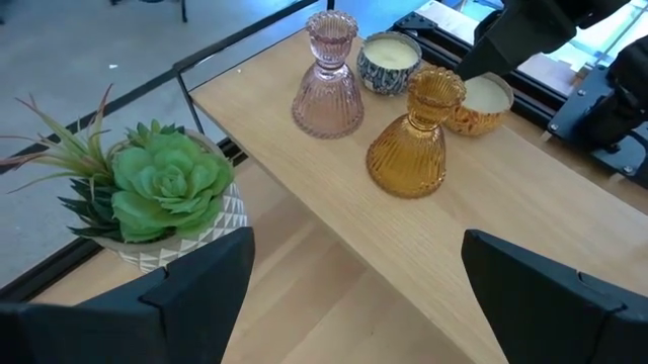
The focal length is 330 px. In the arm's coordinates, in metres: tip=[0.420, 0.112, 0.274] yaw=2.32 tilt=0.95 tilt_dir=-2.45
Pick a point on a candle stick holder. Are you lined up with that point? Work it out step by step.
Candle stick holder: pixel (406, 155)
Going straight down, the gripper lands at: (327, 326)
Error right in the image ≈ 0.059 m
Error up in the image ≈ 0.118 m
Image right, in the arm's axes = (cos(yaw), sin(yaw)) = (cos(2.32), sin(2.32)) = (-0.681, 0.732)
Image up, in the arm's axes = (-sin(yaw), cos(yaw)) = (-0.732, -0.681)
Move = error right × image right + error up × image up = 0.059 × (-0.681, 0.732) + 0.118 × (-0.732, -0.681) = (-0.127, -0.037) m
Target = tip + move = (0.420, 0.112) + (-0.127, -0.037) = (0.293, 0.075) m
Distance to move = √((-0.127)² + (-0.037)²) = 0.132 m
Lined up (within 0.02 m)? 0.132 ≥ 0.02, so no
